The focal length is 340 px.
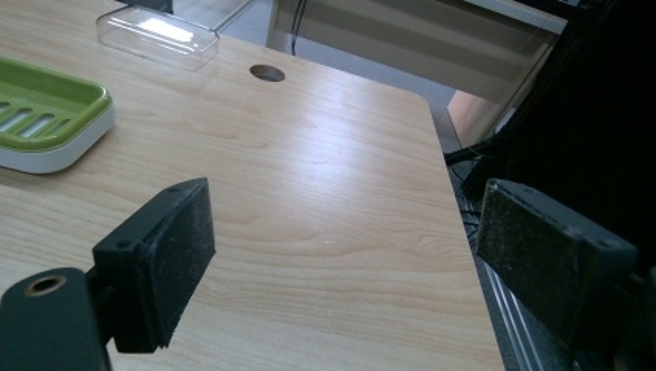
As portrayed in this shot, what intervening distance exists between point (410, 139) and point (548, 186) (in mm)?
926

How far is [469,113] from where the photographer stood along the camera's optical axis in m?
1.608

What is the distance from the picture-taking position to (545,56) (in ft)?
3.844

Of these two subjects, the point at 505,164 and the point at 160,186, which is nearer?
the point at 160,186

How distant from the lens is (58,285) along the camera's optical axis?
58 mm

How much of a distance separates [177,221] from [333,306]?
176 millimetres

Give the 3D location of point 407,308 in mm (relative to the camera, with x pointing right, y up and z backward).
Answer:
(58, -89, -242)

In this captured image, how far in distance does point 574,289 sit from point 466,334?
19.7 cm

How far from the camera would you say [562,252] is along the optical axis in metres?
0.072

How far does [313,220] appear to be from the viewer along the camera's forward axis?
282 millimetres

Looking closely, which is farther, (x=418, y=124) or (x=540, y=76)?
(x=540, y=76)

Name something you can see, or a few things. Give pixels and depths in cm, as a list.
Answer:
- green dish (48, 116): 27.8 cm

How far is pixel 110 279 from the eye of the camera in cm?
6.3

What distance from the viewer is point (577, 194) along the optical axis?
1006 millimetres

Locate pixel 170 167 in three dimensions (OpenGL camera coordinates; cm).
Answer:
(-13.2, 1.5, -28.3)

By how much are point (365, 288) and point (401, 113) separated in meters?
0.288

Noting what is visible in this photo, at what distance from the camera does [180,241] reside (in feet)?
0.248

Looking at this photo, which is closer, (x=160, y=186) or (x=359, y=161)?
(x=160, y=186)
